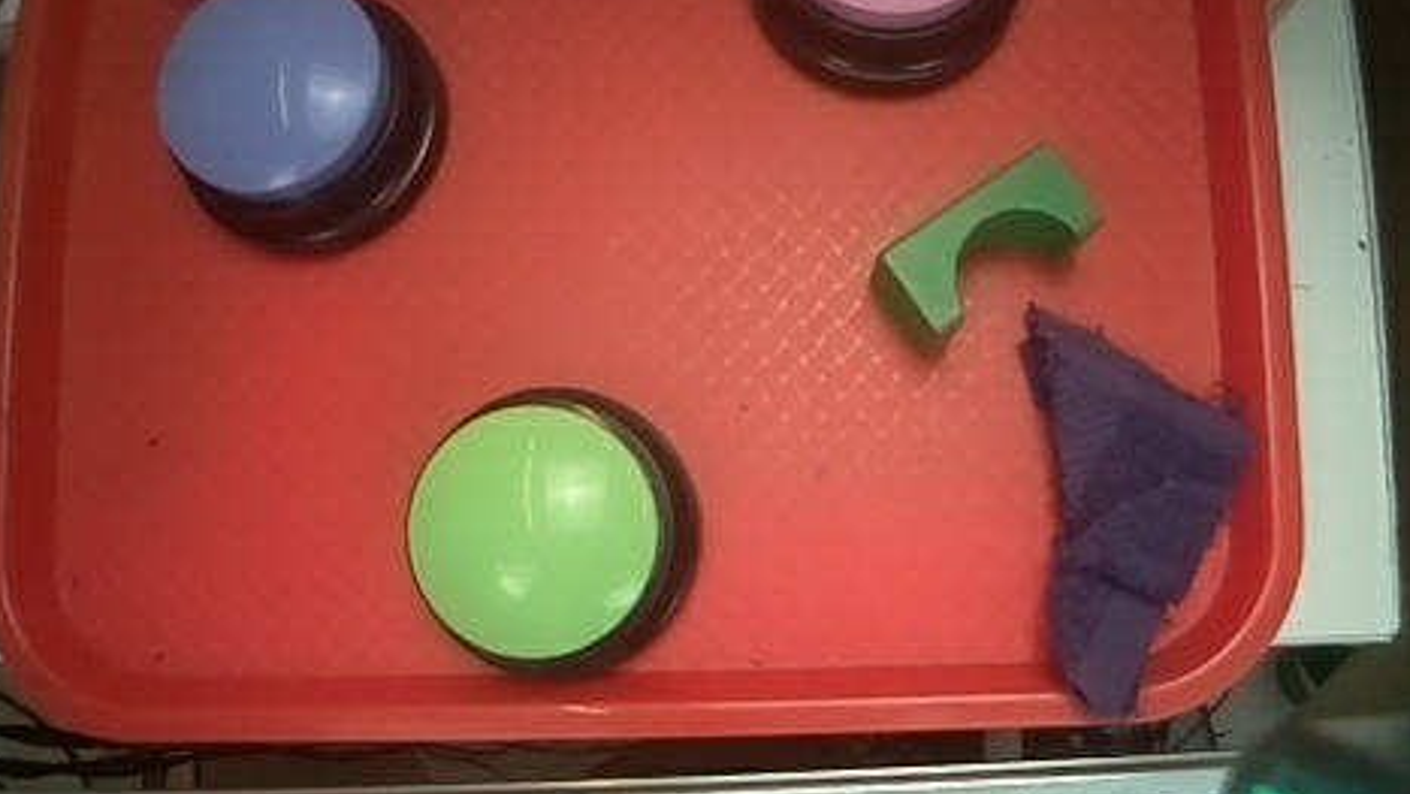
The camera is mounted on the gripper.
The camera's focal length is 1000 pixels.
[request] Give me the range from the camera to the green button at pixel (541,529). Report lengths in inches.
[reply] About 10.7in
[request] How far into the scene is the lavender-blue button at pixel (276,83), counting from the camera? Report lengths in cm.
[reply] About 27.8cm
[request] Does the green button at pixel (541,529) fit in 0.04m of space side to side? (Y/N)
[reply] N
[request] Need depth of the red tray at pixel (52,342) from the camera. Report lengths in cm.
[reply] About 30.1cm
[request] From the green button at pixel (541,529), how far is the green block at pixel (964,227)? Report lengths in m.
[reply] About 0.145m
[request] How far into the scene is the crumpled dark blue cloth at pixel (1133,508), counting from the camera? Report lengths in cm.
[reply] About 28.8cm
